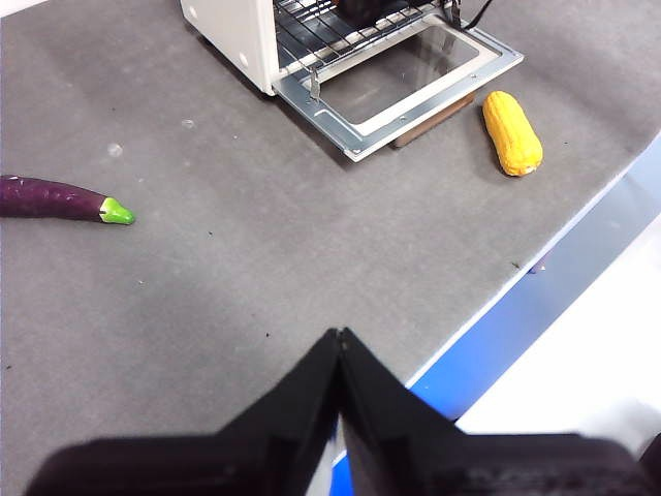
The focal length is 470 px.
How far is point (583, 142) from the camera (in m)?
0.598
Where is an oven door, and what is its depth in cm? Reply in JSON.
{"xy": [414, 76], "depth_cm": 65.1}
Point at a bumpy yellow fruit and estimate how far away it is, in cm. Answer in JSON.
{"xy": [513, 132], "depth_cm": 55.0}
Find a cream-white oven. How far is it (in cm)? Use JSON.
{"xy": [231, 30], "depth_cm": 56.4}
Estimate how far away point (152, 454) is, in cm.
5.5
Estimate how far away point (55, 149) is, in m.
0.567
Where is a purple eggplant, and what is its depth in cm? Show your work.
Pixel: (52, 197)
Edges: (66, 218), (68, 184)
Apparent size = √((68 - 66)² + (218 - 184)²) = 34 px
Actual size ≈ 3.7 cm
Distance = focal length × actual size / apparent size = 470 × 3.7 / 34 = 51.1 cm
